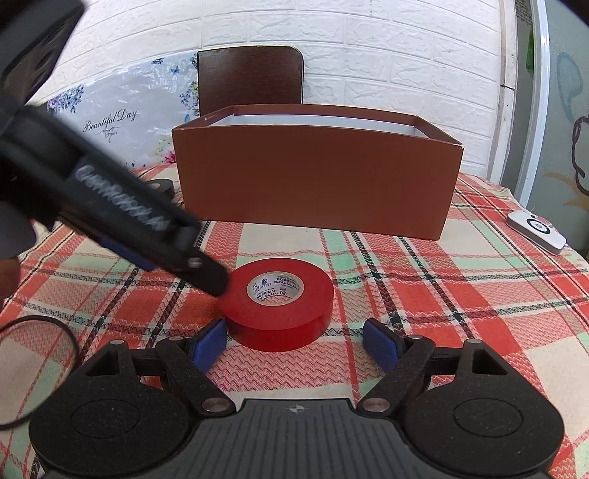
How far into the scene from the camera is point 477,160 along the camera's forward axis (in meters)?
0.547

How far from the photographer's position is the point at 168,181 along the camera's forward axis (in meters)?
0.373

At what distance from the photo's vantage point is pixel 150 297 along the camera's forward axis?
18.4 centimetres

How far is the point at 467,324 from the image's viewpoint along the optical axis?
158 millimetres

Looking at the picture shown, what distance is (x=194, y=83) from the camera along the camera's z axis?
445 mm

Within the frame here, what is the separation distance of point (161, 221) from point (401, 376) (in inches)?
3.43

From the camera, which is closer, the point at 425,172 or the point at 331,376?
the point at 331,376

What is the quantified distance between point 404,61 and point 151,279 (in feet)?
1.973

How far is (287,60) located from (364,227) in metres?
0.395

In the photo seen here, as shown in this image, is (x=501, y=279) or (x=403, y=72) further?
(x=403, y=72)

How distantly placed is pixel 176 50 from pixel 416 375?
0.660m

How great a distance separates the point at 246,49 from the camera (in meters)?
0.414

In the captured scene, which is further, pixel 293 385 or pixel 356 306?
pixel 356 306

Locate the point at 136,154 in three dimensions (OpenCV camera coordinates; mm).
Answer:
(-371, -237, 515)

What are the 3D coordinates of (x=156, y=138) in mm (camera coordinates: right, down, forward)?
(-311, -263, 500)

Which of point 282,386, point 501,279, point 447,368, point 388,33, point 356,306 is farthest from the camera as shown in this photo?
point 388,33

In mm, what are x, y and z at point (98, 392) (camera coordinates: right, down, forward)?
(-51, 35, 50)

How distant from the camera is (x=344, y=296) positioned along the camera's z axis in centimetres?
18.9

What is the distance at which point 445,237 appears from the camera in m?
0.274

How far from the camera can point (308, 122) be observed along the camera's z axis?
37.3cm

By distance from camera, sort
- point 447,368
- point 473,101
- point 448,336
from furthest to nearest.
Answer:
point 473,101
point 448,336
point 447,368

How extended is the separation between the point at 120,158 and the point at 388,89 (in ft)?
2.045

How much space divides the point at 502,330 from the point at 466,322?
31mm
